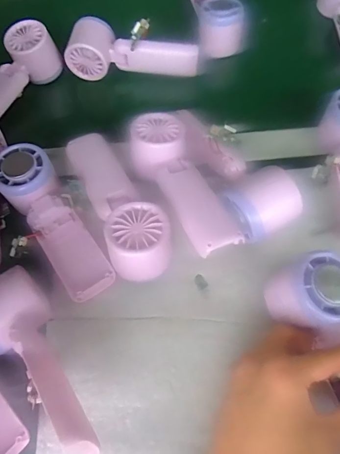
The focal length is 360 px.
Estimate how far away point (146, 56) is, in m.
0.43
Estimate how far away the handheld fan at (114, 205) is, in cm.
33.5
